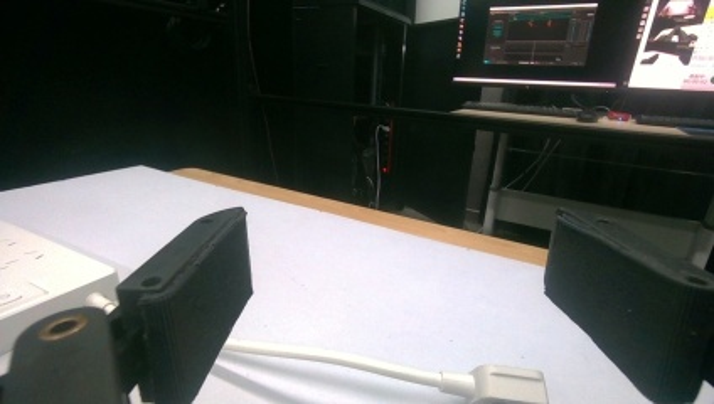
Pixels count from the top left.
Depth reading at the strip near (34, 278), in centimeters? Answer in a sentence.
I'd estimate 26.7 cm.
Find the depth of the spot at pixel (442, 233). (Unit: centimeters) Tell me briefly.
48.6 cm.
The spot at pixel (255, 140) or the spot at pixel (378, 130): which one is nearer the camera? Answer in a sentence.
The spot at pixel (255, 140) sits closer.
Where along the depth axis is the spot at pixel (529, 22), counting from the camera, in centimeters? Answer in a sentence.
The depth is 145.7 cm.
